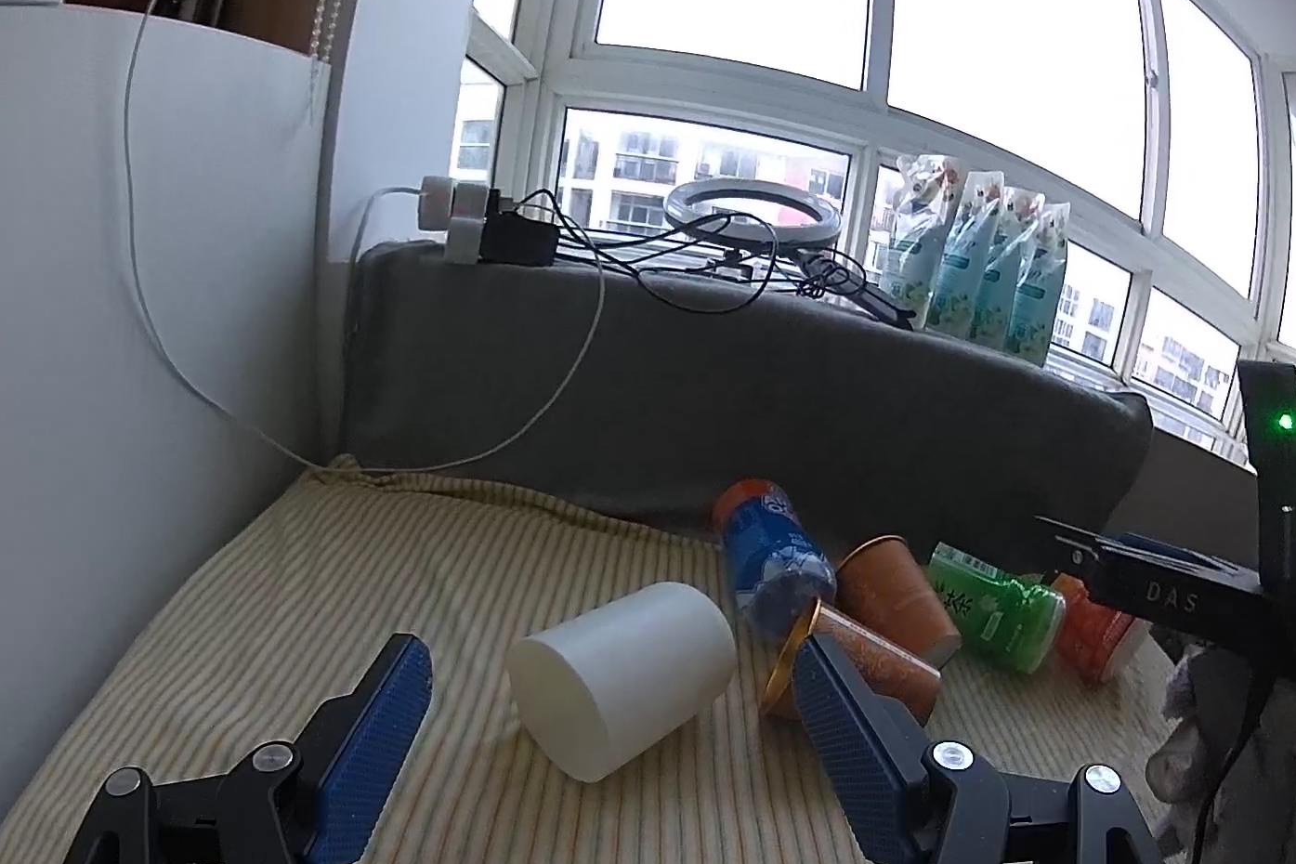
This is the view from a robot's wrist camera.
Prompt: Which direction should the orange cup located at <883, 585> be pushed, toward the camera or away from the camera, so it ends up the same distance from the lens as the white cup located at <600, 686>?
Response: toward the camera

Prompt: If the wrist camera were aimed at the white cup located at <600, 686>, which way should it pan to aim at the green bottle located at <1002, 615>, right or left?
Response: right

Prompt: In a photo editor, should I drag the orange cup located at <883, 585> right or left to bring it horizontally closer to the white cup located at <600, 686>?
Response: left

Prompt: In a depth map coloured red for near and blue for far, would the white cup located at <600, 686> be redder than the orange cup located at <883, 585>?
Response: yes

